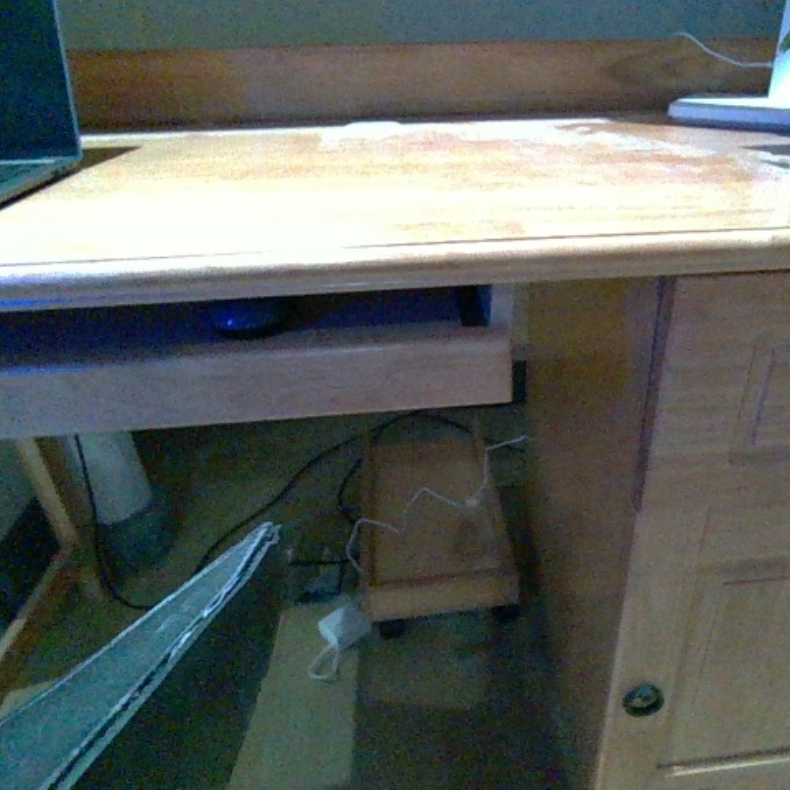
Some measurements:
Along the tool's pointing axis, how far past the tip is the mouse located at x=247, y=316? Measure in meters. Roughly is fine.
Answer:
0.28
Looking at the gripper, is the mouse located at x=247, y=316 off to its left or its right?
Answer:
left
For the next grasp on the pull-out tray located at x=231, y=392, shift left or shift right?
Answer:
left
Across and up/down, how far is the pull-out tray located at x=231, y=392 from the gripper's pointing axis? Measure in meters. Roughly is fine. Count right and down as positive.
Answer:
(-0.16, 0.12)
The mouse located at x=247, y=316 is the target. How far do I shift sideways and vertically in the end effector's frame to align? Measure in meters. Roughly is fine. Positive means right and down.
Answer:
(-0.15, 0.08)
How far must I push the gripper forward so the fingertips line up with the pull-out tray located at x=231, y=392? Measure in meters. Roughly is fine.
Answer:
0.26
